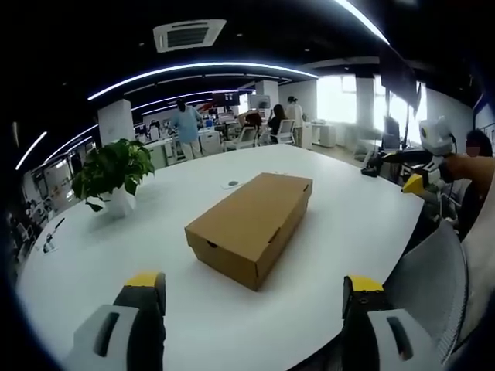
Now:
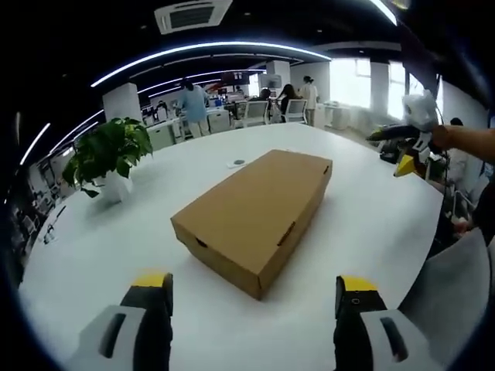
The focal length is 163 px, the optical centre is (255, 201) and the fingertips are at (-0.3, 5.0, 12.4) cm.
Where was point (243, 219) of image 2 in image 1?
[242, 226]
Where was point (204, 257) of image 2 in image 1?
[208, 260]
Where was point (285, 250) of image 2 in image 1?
[275, 247]
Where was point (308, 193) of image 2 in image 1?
[291, 206]
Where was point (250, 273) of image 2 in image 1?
[248, 262]
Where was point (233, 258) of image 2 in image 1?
[236, 251]
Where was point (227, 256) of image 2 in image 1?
[231, 250]
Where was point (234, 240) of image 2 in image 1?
[237, 240]
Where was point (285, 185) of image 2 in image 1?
[273, 202]
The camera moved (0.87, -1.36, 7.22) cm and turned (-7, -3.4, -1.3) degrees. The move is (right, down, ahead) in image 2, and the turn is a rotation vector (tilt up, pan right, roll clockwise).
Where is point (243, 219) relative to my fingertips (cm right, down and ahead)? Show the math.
Match in image 1: (242, 226)
Lens distortion: small
Corrected for the turn = (242, 226) rotated by (7, 3.4, 1.3) degrees = (251, 206)
Shift in y = 206 - 219 = -13 px
Pixels from centre = 206 - 201 = 5 px
Depth = (focal length * move down - pixels from centre * move ahead) / shift = (163 * (-1.36) - 5 * 7.22) / (-13) = (-221.68 - 36.1) / (-13) = -257.78 / (-13) = 19.8 cm
Right of the camera = (x - centre x) * depth / focal length = (243 - 255) * 19.8 / 163 = -1.5 cm
Down from the camera = (y - centre y) * depth / focal length = (219 - 201) * 19.8 / 163 = 2.2 cm
Offset = (right, down, depth) - fingertips = (-1.5, 2.2, 19.8) - (-0.3, 5.0, 12.4) = (-1.2, -2.8, 7.4) cm
Between the fingers? no
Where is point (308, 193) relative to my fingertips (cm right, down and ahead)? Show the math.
Match in image 1: (291, 206)
Lens distortion: small
Corrected for the turn = (291, 206) rotated by (7, 3.4, 1.3) degrees = (302, 187)
Shift in x = 302 - 308 = -6 px, too small to triangulate
Depth by eye ≈ 23.3 cm
Right of the camera ≈ 8.0 cm
Down from the camera ≈ -1.2 cm
Offset = (right, down, depth) - fingertips = (8.0, -1.2, 23.3) - (-0.3, 5.0, 12.4) = (8.3, -6.2, 10.9) cm
Between the fingers? no
